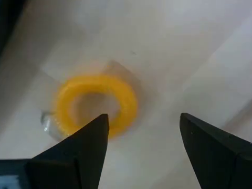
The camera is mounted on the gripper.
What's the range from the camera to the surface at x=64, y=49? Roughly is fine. I'd estimate 10cm.
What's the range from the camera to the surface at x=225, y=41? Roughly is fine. I'd estimate 9cm.
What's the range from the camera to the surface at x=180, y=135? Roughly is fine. I'd estimate 12cm.
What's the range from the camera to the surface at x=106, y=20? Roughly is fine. I'd estimate 9cm.
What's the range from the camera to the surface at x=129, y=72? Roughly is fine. I'd estimate 10cm.
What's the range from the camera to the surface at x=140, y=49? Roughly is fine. I'd estimate 10cm.
